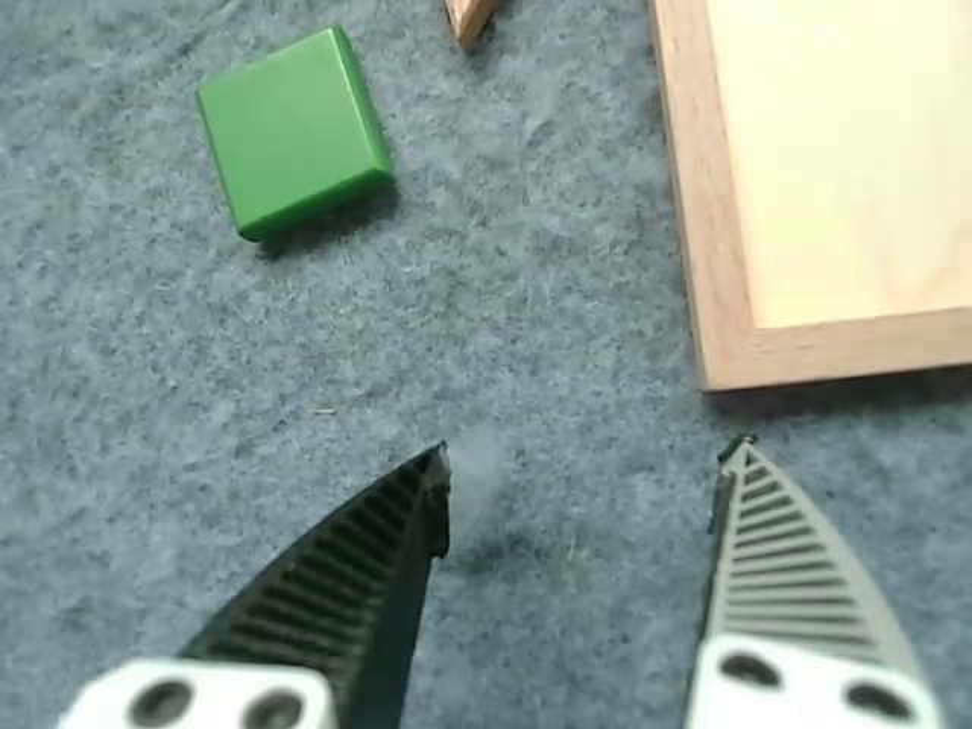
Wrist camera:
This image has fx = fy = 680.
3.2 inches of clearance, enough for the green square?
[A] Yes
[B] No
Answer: A
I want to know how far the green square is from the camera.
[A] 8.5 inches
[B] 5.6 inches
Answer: B
